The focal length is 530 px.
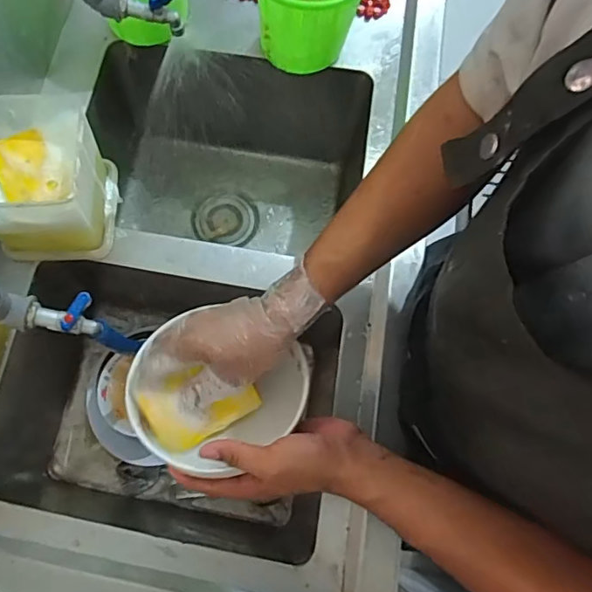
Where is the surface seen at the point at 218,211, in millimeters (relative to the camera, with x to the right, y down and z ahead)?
(-153, -163, 989)

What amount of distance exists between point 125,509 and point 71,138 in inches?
21.39

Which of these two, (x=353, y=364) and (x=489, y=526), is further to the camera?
(x=353, y=364)

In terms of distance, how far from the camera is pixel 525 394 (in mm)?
298

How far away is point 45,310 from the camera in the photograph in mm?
449

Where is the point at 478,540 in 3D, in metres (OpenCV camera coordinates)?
(0.127, 0.175, 0.407)

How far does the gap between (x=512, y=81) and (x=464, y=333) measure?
0.587 feet

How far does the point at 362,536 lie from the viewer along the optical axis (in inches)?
23.53

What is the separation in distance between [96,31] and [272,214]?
0.432 meters

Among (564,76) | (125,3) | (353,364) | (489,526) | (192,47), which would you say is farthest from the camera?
(192,47)

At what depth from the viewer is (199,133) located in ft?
3.344

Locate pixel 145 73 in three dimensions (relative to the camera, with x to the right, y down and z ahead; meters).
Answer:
(-0.249, -0.365, 0.822)

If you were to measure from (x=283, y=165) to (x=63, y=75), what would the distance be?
17.23 inches

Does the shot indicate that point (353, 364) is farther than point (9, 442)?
No

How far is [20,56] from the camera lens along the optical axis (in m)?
0.682

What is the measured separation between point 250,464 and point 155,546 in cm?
24.0

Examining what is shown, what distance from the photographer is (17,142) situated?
57.8 centimetres

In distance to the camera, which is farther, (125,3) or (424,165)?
(125,3)

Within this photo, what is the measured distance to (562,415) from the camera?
273 mm

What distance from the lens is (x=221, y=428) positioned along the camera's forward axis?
1.663ft

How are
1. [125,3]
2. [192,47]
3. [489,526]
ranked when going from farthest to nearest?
[192,47], [125,3], [489,526]

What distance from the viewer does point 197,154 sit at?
1.014 metres

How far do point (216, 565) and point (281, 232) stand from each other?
1.912 ft
